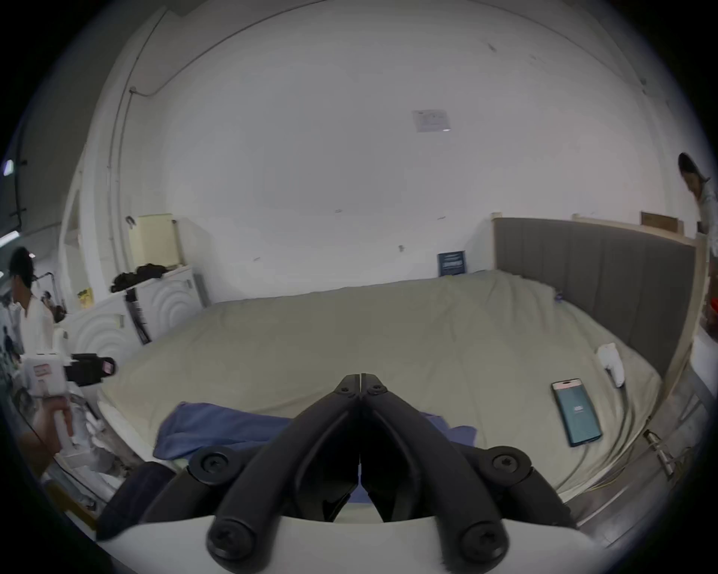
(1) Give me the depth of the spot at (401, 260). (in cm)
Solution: 130.2
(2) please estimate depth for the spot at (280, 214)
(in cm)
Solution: 130.3
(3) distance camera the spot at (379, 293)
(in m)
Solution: 1.098
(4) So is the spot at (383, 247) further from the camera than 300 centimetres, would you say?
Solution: no
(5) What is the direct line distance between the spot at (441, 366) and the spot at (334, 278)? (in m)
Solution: 1.017
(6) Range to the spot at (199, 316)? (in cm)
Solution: 114.8
